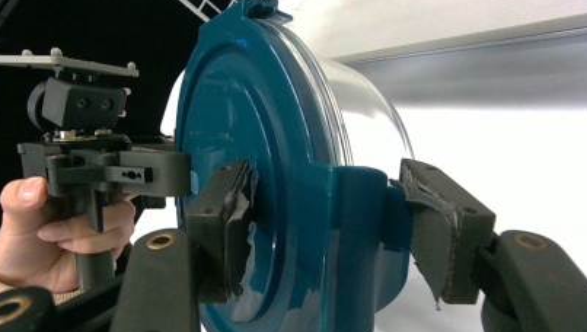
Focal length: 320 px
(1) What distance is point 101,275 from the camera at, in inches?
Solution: Roughly 9.2 in
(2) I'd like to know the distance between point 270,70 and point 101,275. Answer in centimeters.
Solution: Roughly 22.4 cm
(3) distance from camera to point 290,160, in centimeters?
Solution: Roughly 8.6 cm
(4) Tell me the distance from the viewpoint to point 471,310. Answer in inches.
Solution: Roughly 6.0 in
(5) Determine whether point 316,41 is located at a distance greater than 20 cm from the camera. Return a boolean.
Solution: True
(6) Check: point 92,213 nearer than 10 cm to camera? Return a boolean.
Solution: False
